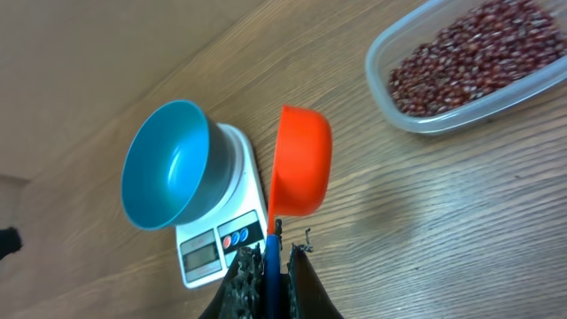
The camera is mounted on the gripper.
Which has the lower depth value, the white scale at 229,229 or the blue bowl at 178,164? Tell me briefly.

The white scale sits closer.

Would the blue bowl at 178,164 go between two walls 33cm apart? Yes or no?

yes

